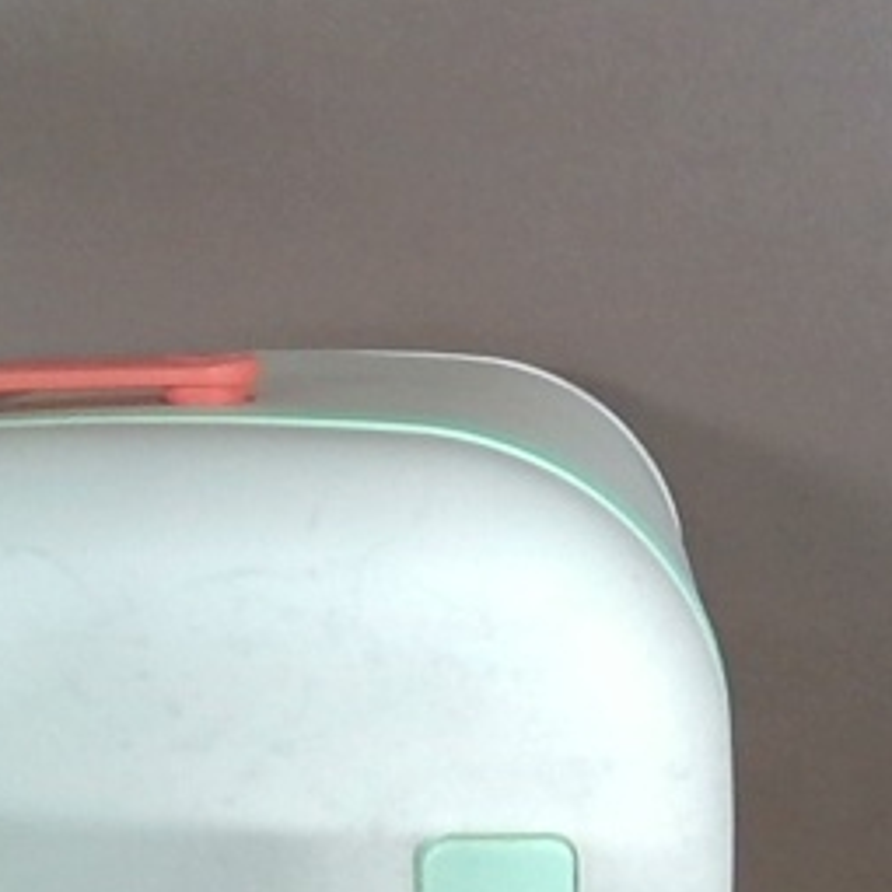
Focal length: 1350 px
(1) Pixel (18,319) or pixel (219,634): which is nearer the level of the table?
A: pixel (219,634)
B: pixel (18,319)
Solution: B
